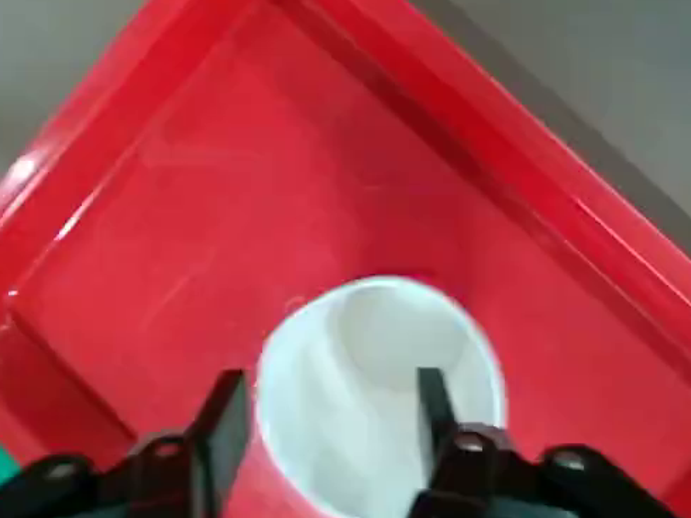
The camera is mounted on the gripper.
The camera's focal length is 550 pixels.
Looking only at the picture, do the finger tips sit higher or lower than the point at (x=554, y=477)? higher
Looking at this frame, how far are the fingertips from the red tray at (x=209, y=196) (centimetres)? roughly 13.4 cm
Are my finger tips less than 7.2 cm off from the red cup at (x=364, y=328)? yes
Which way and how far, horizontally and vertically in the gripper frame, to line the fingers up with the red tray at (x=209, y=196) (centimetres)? 6.6 cm left, 4.2 cm up
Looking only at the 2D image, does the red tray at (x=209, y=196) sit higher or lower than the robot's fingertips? higher
